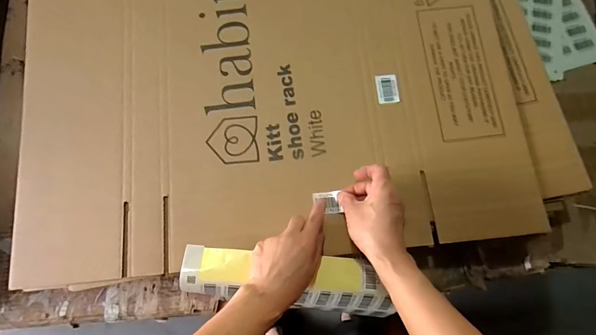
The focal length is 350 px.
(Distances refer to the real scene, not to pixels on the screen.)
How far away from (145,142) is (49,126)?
149mm

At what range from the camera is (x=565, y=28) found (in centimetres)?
62.9

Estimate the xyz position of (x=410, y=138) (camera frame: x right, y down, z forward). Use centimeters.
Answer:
(16.2, -4.2, 50.9)

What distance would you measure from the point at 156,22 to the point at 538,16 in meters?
0.662

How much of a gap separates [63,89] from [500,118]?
654 millimetres

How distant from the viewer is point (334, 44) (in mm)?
545

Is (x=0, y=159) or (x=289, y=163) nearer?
(x=289, y=163)

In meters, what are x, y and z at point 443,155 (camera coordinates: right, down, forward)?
(0.207, -0.018, 0.503)

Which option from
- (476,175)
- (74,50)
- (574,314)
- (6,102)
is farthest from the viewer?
(574,314)

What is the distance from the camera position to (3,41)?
0.645 m

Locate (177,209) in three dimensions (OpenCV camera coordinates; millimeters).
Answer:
(-170, 59, 501)

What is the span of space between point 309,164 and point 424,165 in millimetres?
163

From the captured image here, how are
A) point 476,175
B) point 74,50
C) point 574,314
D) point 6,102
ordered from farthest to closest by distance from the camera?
point 574,314, point 6,102, point 74,50, point 476,175

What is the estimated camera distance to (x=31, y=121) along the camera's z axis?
53.2cm

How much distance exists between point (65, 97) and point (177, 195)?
0.236 meters

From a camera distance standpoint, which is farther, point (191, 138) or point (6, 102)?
point (6, 102)

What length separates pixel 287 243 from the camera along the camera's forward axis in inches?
16.77

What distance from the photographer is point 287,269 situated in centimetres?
41.3

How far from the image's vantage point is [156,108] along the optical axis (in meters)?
0.536

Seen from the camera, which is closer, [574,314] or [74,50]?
[74,50]

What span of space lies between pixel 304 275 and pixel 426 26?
16.23 inches

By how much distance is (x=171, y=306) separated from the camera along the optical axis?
1.807ft

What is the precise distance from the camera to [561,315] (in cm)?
112.1
